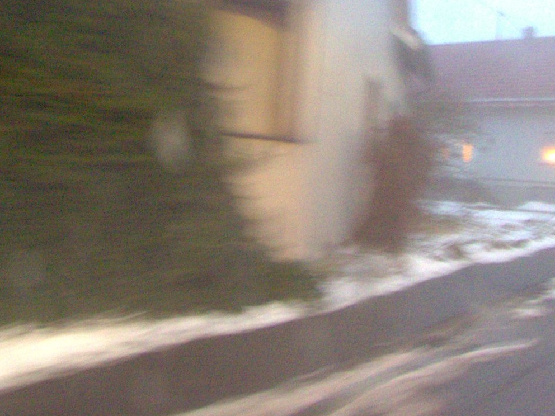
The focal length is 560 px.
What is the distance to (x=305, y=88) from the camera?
20.1 ft

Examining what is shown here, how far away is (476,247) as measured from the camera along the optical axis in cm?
1019

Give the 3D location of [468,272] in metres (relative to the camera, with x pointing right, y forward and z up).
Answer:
(2.76, 8.63, -0.89)

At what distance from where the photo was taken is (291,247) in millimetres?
6176

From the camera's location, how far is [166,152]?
5.07 metres

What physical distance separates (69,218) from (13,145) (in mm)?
735

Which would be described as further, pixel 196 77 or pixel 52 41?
pixel 196 77

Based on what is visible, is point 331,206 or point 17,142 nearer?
point 17,142

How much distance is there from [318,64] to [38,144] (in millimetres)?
3360

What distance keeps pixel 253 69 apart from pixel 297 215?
1.62 m

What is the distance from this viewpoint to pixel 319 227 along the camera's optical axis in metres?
6.85

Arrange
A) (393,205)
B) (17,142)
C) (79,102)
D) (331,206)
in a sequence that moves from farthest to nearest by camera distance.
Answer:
(393,205) > (331,206) > (79,102) > (17,142)

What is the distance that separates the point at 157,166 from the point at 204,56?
1.36m

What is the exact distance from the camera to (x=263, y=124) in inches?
245

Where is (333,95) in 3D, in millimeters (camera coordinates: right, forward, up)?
(687, 7045, 1362)

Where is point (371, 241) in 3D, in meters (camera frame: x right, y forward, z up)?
(1.35, 8.42, -0.46)

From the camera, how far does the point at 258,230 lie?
19.5ft

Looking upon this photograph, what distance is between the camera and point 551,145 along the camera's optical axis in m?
30.2

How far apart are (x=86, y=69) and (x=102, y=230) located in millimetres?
1327

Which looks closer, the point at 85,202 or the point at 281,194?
the point at 85,202

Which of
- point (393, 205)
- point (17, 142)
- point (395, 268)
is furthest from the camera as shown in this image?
point (393, 205)

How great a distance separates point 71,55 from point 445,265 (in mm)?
6388

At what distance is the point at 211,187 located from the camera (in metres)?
5.38
